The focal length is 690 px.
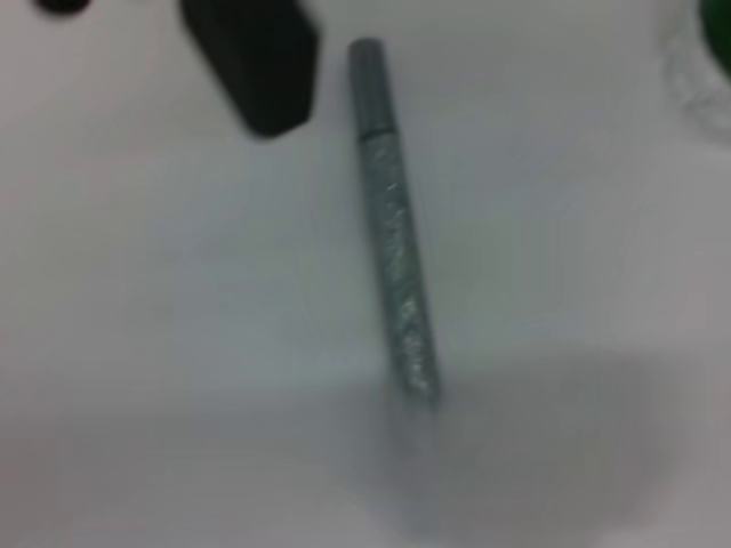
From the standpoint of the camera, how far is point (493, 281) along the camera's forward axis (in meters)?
0.220

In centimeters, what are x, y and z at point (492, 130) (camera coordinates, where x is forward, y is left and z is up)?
(23.0, -4.0, 4.8)

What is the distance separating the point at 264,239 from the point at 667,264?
12.9 cm

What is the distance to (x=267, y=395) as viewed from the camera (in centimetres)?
21.0

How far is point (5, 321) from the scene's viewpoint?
21.2 cm

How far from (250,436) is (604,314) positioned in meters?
0.116

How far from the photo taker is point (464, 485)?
0.681 ft

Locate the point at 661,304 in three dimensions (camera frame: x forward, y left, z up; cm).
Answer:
(22.1, -9.2, -0.9)

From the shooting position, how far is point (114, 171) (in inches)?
8.76

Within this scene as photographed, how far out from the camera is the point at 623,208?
227 millimetres

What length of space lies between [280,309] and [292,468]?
0.048 m

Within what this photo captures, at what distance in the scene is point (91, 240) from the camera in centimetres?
21.8

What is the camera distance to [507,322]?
218 millimetres

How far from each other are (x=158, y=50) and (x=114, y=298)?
0.276 ft

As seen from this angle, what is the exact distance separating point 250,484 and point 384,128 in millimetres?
116

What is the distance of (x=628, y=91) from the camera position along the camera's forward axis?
0.771 ft

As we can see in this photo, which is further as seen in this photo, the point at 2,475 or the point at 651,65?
the point at 651,65

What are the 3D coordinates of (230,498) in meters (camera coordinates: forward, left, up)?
(0.204, 0.042, -0.065)

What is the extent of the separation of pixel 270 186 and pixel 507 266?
81 millimetres

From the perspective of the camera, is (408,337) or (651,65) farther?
(651,65)
